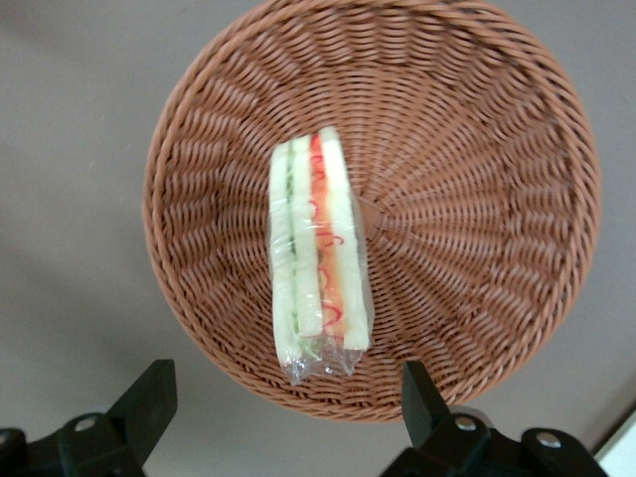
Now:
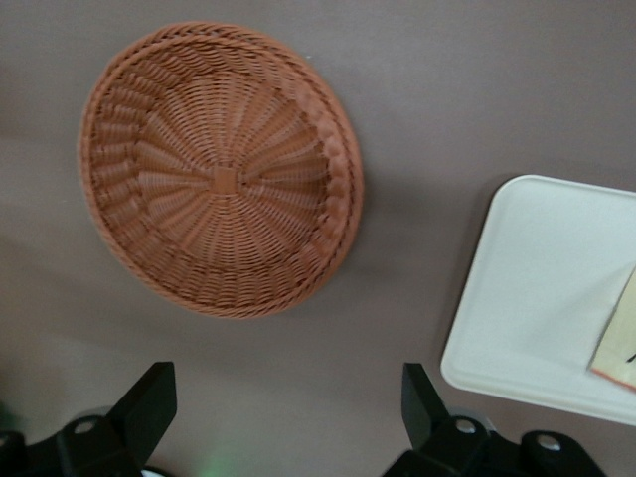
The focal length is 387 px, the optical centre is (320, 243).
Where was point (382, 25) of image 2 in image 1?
out of view
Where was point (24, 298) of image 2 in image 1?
out of view
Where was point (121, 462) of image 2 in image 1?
on the gripper
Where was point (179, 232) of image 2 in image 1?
[250, 263]
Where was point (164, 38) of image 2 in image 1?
out of view
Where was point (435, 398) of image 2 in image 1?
on the gripper
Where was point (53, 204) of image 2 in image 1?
[72, 162]
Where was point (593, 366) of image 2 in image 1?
out of view
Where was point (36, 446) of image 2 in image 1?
on the gripper
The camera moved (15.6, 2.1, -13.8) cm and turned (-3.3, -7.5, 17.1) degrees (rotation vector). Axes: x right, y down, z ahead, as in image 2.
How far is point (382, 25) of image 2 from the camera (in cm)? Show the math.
Match in image 1: out of view, so can't triangulate
Estimated depth ≈ 36.2 cm
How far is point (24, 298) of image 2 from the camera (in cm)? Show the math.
Match in image 1: out of view, so can't triangulate
Estimated depth ≈ 53.0 cm
